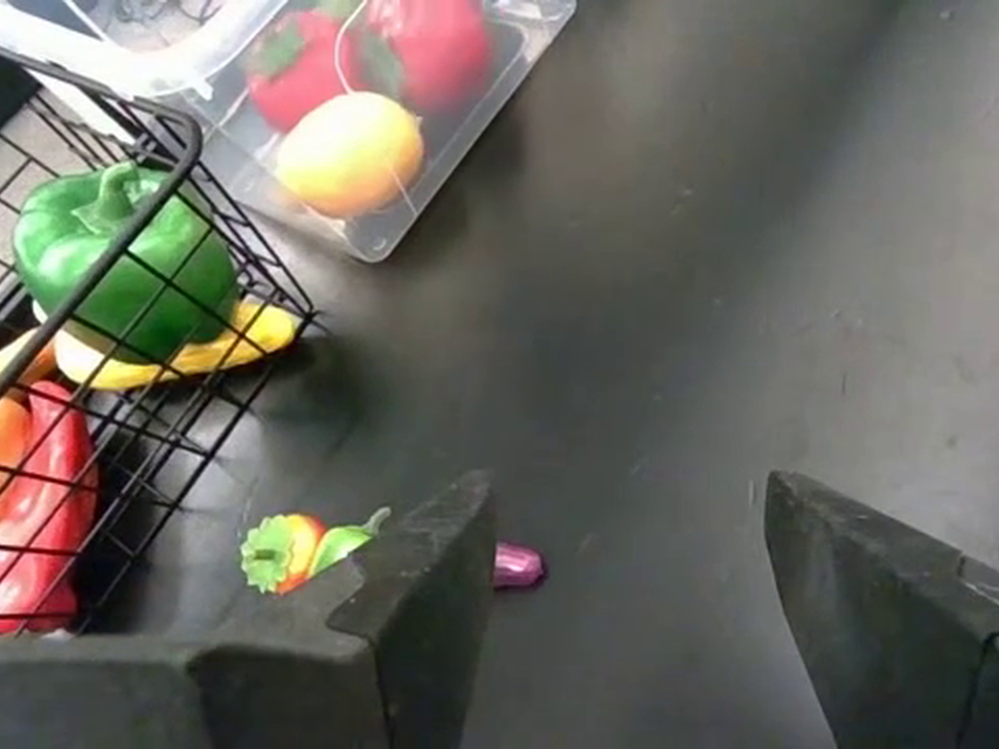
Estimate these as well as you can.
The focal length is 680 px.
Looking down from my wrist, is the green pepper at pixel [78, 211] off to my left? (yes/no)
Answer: Yes
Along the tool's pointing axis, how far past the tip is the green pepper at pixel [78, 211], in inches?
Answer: Approx. 6.9 inches
